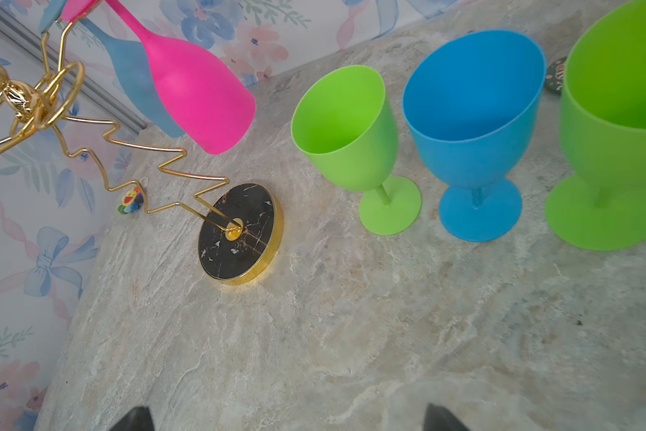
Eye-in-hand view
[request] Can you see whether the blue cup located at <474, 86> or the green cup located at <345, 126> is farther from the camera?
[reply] the green cup
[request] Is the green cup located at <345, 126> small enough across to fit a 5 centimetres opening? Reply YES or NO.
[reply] NO
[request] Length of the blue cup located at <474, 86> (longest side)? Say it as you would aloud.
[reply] eighteen centimetres
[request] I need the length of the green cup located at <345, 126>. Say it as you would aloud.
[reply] eighteen centimetres
